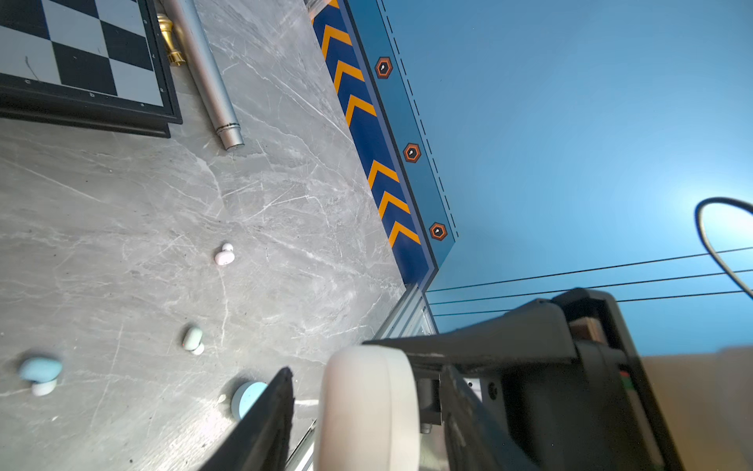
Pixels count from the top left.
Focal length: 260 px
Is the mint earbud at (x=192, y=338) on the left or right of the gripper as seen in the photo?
Left.
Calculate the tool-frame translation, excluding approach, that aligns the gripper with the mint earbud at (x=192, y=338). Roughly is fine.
Left 7 in and down 5 in.
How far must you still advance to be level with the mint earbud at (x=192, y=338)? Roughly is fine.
About 6 in.
